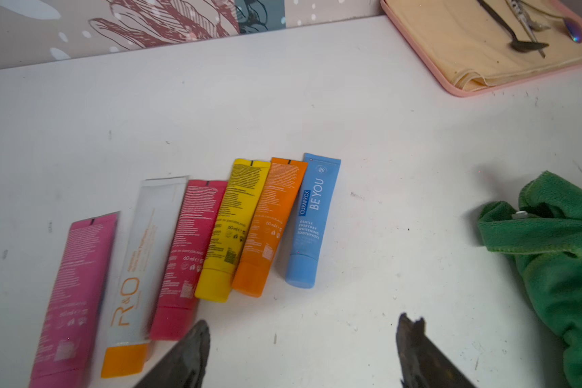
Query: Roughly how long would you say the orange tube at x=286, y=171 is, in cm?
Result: Somewhere around 14.9 centimeters.
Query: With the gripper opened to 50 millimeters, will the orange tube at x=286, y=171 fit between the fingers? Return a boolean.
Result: true
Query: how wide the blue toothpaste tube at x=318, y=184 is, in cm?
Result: About 3.2 centimeters across.
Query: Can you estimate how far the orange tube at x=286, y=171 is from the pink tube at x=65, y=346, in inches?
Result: Close to 9.3 inches.
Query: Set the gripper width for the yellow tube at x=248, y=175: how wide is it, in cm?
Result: I'd put it at 3.2 centimeters.
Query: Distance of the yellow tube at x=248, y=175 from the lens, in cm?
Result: About 26.4 centimeters from the camera.
